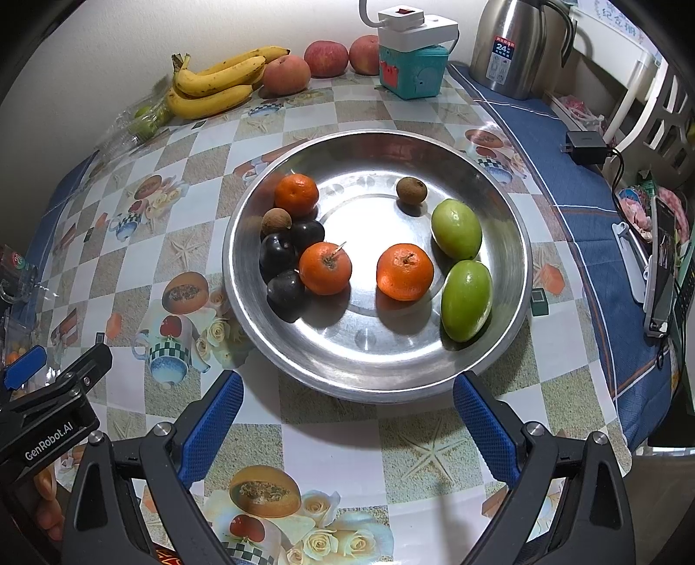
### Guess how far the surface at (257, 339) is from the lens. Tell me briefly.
Around 15.6cm.

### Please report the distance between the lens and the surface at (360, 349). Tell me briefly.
Roughly 18.2cm from the viewpoint.

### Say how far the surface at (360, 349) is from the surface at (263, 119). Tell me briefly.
Around 31.7cm, point to point.

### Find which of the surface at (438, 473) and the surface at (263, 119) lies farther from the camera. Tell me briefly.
The surface at (263, 119) is further away.

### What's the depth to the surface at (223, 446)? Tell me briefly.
Approximately 16.0cm.

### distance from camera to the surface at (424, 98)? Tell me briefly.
The camera is 29.0cm from the surface at (424, 98).

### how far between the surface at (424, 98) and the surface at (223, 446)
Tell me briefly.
Close to 46.2cm.

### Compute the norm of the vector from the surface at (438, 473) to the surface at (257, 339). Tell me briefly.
Close to 15.0cm.

